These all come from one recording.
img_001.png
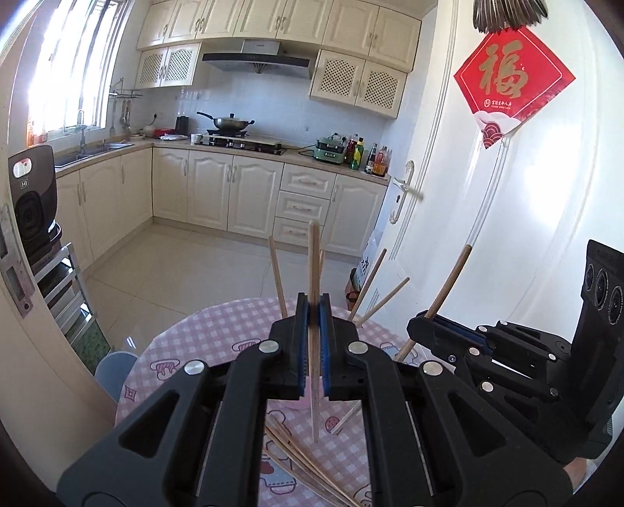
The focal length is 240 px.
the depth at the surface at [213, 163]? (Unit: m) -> 1.71
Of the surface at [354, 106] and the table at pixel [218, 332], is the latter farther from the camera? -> no
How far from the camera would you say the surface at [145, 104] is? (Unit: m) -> 1.79
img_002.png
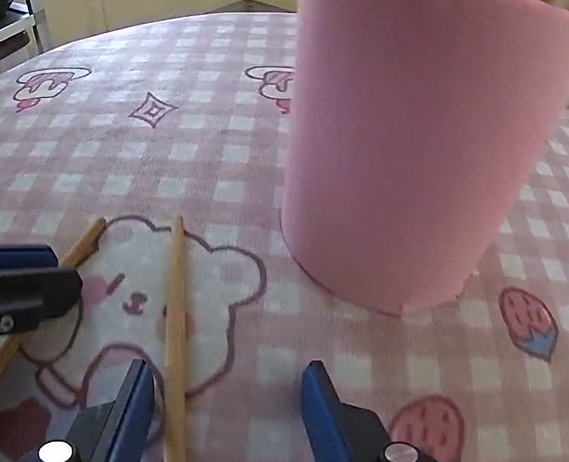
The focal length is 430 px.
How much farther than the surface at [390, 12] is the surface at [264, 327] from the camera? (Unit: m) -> 0.06
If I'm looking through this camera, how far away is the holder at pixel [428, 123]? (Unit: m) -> 0.09
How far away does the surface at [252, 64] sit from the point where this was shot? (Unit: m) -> 0.25
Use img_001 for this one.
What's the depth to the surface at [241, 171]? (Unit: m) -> 1.74
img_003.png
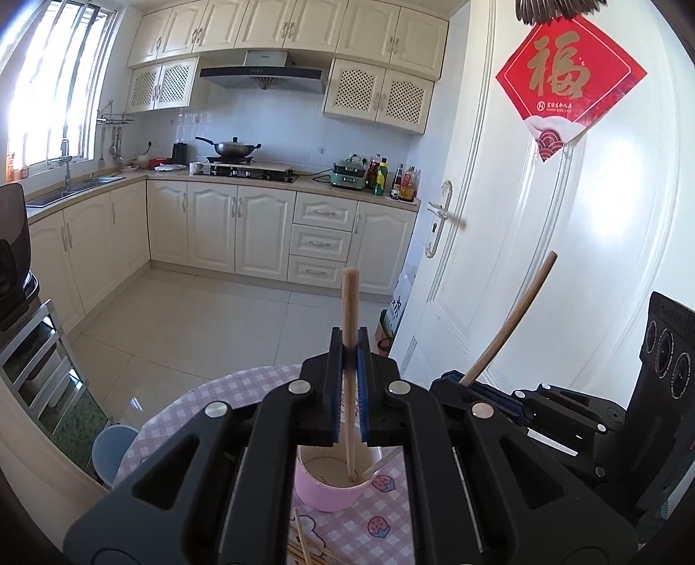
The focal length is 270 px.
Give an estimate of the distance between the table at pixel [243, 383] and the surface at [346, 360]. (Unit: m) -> 0.34
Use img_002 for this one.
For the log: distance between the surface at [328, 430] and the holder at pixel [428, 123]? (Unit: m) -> 0.07
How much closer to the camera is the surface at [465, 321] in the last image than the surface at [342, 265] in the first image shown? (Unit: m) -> 1.38
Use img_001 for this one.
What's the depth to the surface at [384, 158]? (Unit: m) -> 1.81
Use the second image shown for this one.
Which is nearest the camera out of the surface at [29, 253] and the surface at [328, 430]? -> surface at [328, 430]
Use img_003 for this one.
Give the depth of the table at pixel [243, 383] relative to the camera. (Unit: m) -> 0.37
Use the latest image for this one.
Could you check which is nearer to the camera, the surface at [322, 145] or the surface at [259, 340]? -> surface at [259, 340]
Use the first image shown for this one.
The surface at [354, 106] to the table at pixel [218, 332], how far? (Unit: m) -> 2.08
